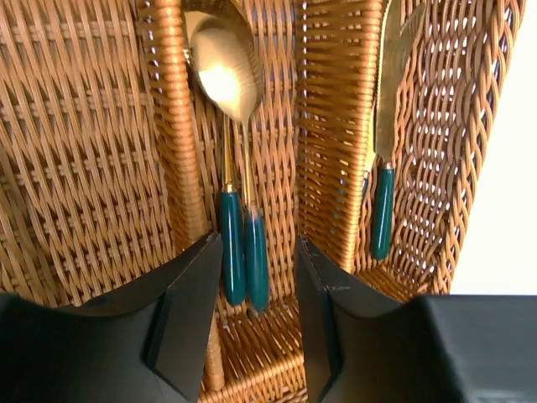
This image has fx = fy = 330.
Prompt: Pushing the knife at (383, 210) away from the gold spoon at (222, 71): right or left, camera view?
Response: right

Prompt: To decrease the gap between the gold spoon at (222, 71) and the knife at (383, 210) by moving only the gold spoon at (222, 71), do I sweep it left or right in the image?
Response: right

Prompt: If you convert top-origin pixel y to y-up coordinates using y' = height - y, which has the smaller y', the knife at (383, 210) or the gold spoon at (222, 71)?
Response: the knife

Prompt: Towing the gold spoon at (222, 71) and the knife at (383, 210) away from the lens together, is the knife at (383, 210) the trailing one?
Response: no

